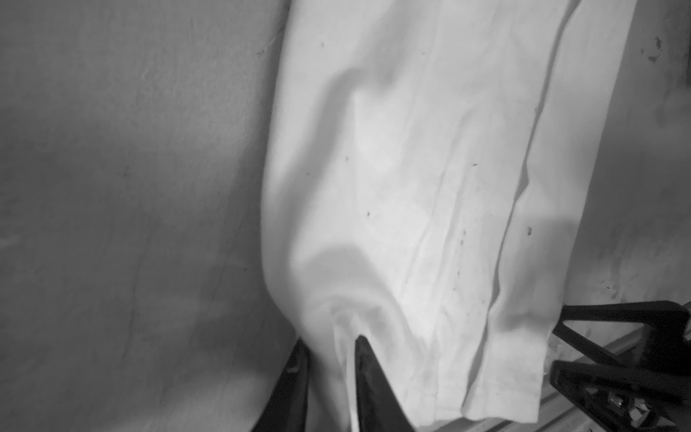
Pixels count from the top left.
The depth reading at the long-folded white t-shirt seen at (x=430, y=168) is 12.4 cm.
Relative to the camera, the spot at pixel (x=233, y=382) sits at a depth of 10.7 cm.
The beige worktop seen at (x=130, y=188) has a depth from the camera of 8.4 cm.
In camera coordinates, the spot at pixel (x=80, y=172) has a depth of 7.8 cm.
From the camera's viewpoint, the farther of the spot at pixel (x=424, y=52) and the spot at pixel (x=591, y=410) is the spot at pixel (x=591, y=410).
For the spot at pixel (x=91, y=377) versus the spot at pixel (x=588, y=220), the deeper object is the spot at pixel (x=588, y=220).
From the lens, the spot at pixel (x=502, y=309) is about 16.4 cm away.
